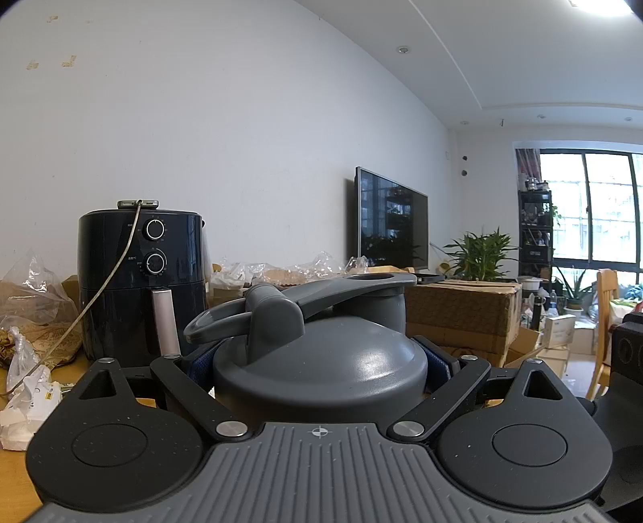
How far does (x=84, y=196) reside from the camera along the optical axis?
0.674 m

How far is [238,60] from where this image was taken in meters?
1.021

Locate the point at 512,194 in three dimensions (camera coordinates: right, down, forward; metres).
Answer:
(2.078, -0.828, 2.671)

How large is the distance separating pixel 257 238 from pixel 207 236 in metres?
0.232

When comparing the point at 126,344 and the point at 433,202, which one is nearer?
the point at 126,344

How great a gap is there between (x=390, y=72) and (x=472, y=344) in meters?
2.299

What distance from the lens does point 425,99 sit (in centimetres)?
231.1

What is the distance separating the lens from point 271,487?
0.044 metres

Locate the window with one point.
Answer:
(594, 209)

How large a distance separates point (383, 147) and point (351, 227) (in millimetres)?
675

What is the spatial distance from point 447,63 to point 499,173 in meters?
1.491

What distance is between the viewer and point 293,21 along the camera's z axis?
1.204m

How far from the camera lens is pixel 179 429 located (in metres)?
0.058

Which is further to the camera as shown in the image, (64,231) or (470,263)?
(470,263)

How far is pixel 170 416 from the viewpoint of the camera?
6.2 centimetres

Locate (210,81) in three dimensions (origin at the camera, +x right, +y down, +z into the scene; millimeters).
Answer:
(-428, -743, 947)

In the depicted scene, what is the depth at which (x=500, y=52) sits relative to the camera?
4.709 feet

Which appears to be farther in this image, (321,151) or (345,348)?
(321,151)
